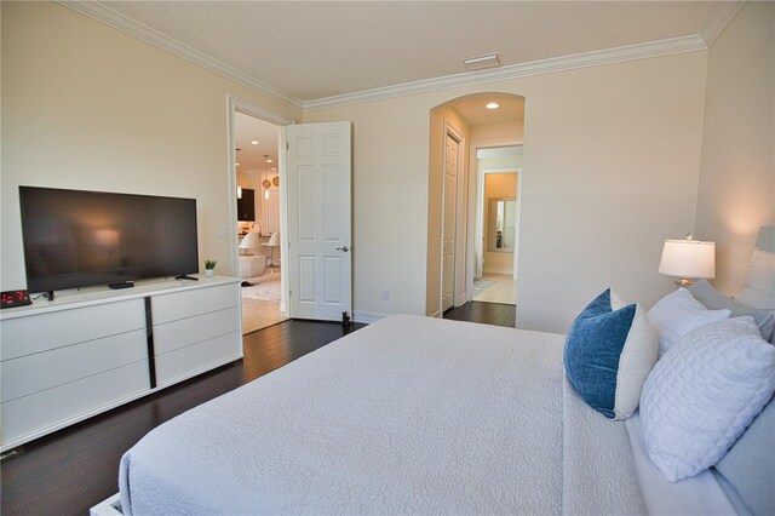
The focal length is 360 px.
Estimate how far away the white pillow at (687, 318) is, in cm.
129.9
